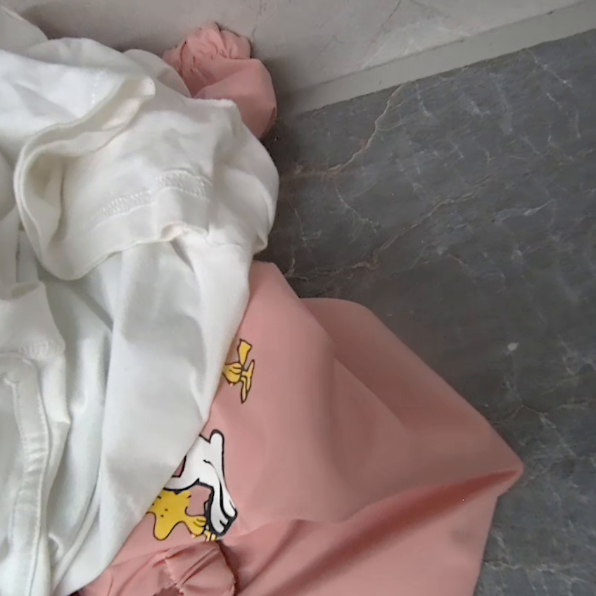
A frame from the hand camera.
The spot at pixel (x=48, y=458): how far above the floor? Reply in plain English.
Its height is 73 mm.
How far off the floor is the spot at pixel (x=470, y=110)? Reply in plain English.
It's 0 mm up.
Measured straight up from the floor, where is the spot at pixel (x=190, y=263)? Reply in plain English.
It's 77 mm up.
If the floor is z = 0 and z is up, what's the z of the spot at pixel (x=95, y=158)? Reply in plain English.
It's 98 mm up.
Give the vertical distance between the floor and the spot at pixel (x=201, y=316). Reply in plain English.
It's 69 mm up.
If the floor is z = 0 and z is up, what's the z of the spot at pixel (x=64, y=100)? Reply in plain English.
Its height is 105 mm.
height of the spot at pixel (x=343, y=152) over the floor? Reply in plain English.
It's 0 mm up.
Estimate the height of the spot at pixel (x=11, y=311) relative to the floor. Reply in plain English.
It's 108 mm up.
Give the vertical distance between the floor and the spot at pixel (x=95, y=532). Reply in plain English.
It's 49 mm up.
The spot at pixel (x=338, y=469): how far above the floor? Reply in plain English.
Its height is 61 mm.
